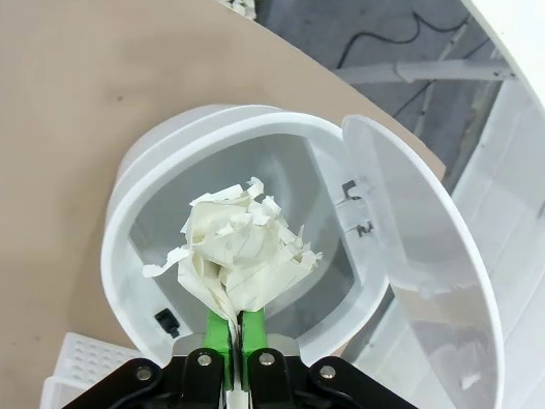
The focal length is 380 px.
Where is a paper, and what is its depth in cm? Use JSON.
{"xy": [241, 257], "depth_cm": 12.5}
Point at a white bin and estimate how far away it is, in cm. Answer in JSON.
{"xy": [360, 242], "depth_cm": 18.6}
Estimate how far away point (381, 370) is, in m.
1.450
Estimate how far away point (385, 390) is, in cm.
9.3
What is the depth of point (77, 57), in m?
0.216
